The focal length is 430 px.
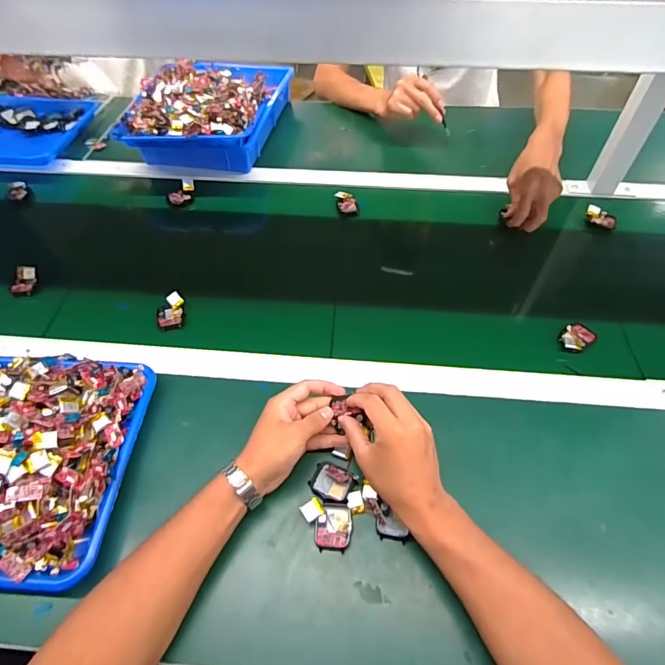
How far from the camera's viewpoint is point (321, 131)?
93.7 centimetres

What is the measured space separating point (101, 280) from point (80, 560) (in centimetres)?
68.8

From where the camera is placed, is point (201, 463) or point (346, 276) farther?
point (346, 276)

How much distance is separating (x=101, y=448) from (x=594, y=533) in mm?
533

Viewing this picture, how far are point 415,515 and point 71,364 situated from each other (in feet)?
1.42

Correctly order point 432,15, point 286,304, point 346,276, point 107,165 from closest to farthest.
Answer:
point 432,15 → point 286,304 → point 107,165 → point 346,276

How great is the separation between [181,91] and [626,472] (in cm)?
93.1

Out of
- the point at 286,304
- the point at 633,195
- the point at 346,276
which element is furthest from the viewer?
the point at 346,276

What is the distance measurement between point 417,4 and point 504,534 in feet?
1.55

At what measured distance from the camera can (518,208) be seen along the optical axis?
695 mm

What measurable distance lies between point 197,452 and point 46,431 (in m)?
0.15

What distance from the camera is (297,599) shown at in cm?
41.6

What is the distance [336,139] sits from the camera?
36.45 inches

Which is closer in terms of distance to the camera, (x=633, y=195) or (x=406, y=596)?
(x=406, y=596)

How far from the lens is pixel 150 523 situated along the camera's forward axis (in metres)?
0.46

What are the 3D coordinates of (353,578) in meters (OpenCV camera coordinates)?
(0.021, 0.242, 0.425)

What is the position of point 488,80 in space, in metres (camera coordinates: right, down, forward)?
(0.369, -0.595, 1.023)

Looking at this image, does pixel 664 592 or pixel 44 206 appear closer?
pixel 664 592

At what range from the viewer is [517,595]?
358 mm

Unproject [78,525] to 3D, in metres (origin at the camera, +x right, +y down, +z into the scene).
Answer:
(-0.254, 0.193, 0.434)

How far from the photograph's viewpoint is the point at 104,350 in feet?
1.90

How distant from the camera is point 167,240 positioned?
93.5 cm

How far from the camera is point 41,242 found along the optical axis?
867 mm
